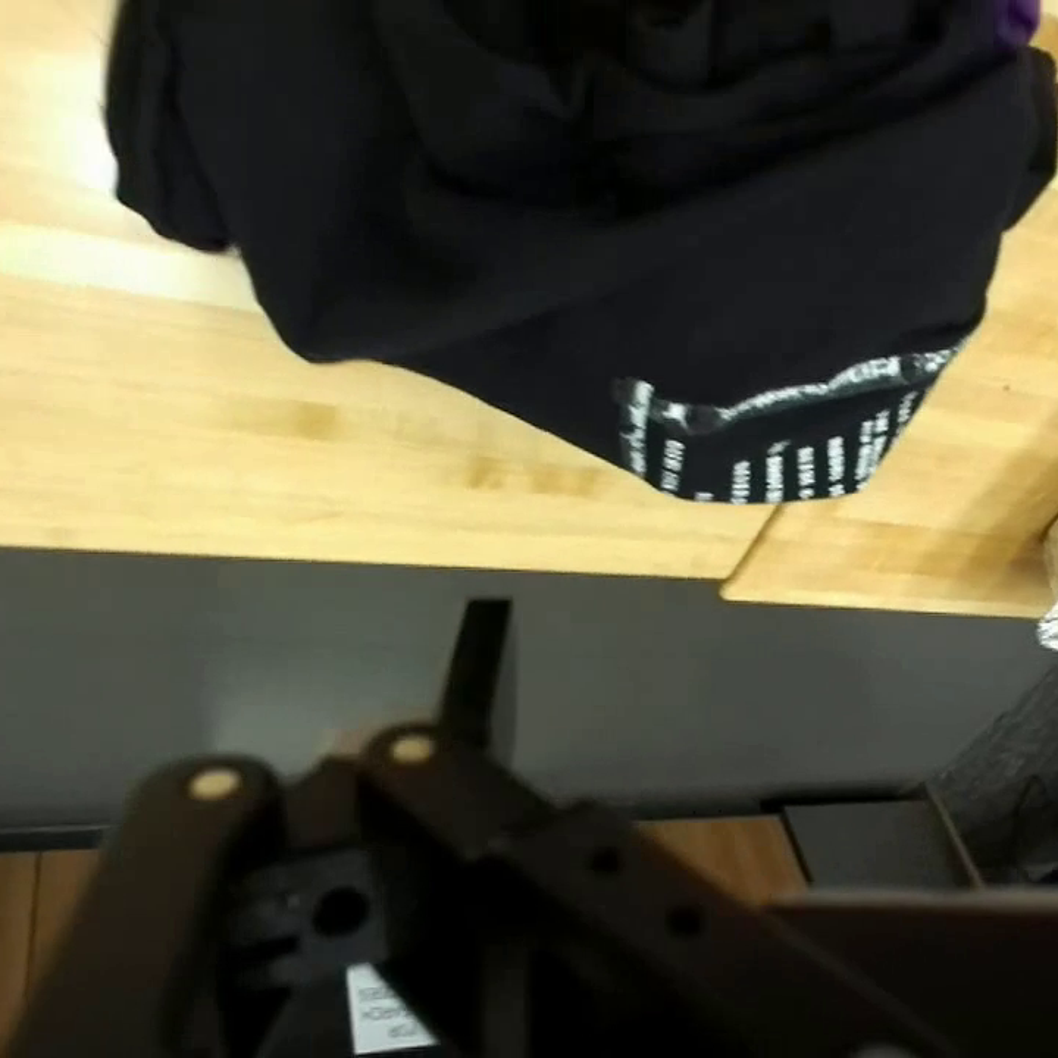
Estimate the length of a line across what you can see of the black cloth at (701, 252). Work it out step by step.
Actual size ~ 34.0 cm
Edges: (206, 252), (999, 252)
Size in the image = 999 - 206 = 793 px
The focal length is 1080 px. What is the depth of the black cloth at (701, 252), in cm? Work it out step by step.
Distance = focal length * actual size / size in the image = 1080 * 34.0 / 793 = 46.3 cm
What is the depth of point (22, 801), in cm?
217.1
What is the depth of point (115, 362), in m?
0.496
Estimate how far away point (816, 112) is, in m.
0.409
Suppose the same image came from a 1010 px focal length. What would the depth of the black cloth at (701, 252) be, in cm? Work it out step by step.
Distance = focal length * actual size / size in the image = 1010 * 34.0 / 793 = 43.3 cm
